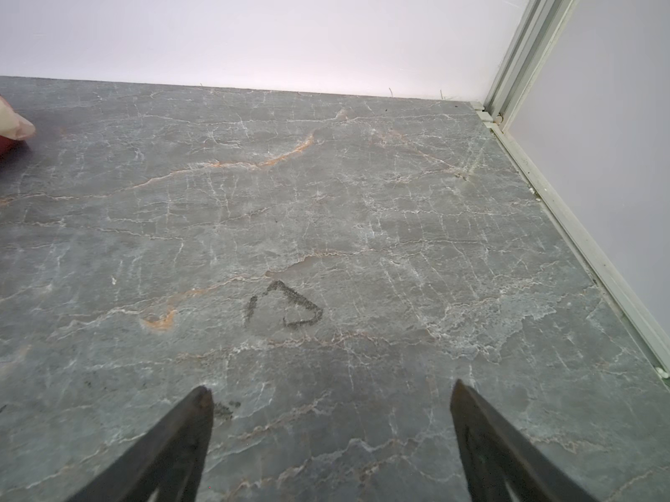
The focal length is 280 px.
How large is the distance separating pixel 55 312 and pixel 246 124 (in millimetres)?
230

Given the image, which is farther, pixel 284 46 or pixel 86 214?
pixel 284 46

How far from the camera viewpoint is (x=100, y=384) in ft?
0.498

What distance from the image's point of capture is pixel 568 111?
307mm

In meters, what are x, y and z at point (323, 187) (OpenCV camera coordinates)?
(-0.010, -0.055, 0.258)

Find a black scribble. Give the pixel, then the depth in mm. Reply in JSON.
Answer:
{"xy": [282, 304], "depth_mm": 187}

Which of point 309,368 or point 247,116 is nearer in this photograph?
point 309,368

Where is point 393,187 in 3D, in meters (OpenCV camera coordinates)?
(0.056, -0.057, 0.266)

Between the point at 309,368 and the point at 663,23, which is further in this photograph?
the point at 663,23

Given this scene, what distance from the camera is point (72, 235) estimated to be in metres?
0.206

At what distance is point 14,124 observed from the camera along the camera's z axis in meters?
0.233

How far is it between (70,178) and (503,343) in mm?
360

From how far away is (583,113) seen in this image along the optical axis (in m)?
0.291

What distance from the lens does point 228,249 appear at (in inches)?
8.23

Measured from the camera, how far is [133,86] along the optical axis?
1.135 ft

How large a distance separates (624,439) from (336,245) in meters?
0.195

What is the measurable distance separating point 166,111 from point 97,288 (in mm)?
220

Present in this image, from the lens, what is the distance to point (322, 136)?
12.17 inches
